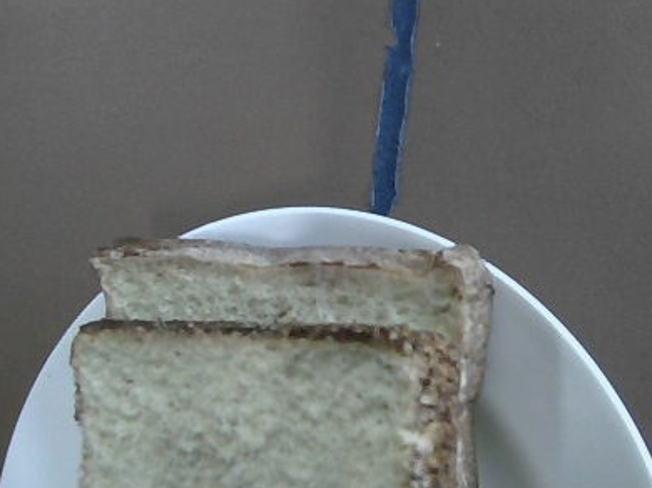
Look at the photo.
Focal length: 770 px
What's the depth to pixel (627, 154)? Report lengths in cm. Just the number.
21.5

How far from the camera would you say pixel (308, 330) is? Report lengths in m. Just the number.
0.181

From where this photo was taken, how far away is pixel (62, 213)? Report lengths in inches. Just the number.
11.7

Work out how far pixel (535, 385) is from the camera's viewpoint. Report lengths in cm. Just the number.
18.6

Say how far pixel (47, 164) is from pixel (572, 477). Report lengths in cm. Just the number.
22.4

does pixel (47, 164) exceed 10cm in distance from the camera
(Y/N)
Y

